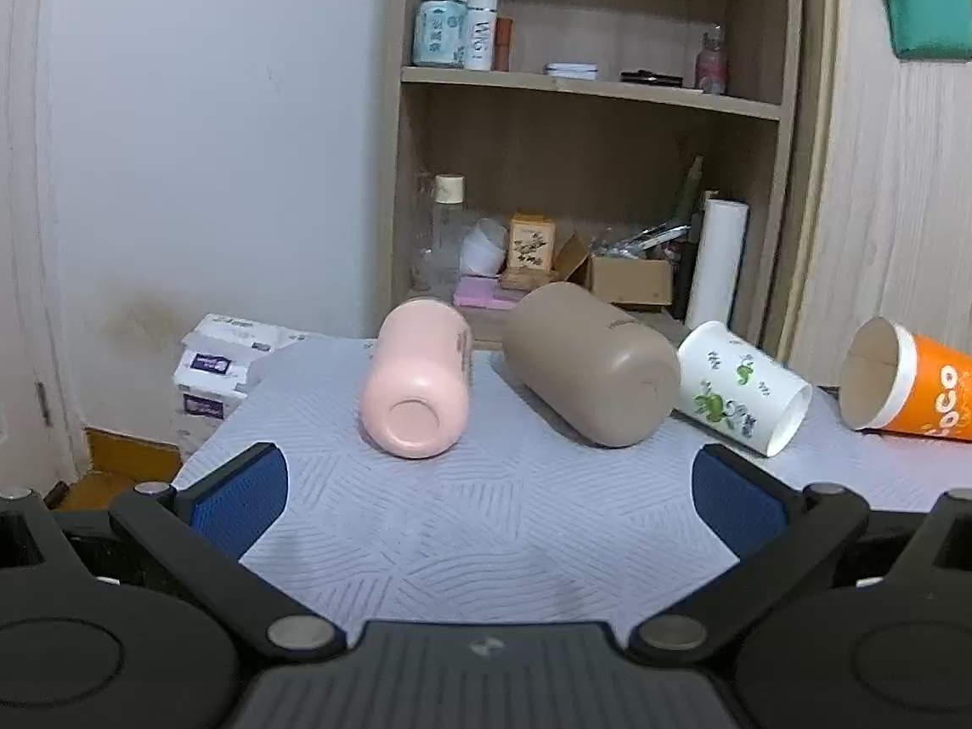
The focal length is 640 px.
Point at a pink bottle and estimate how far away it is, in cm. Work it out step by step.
Location: (415, 395)
Endpoints: (369, 376), (469, 380)
Size in pixels = sqrt((469 - 369)**2 + (380 - 376)**2) = 100 px
True size ~ 5.3 cm
Distance = focal length * true size / size in pixels = 640 * 5.3 / 100 = 33.9 cm
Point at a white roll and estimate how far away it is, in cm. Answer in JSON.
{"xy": [722, 223], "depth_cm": 78.3}
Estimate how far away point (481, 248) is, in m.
0.943
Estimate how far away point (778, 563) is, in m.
0.071
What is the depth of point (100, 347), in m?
1.233
